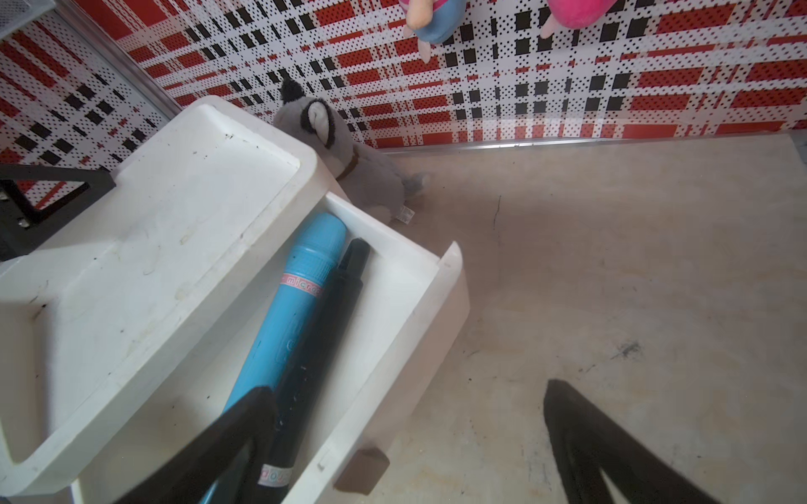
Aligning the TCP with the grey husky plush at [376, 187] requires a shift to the left.
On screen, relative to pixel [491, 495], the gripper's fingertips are higher.
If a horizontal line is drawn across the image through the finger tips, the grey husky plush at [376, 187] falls above it.
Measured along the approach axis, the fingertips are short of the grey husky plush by 0.394 m.
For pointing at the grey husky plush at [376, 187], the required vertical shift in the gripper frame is down.
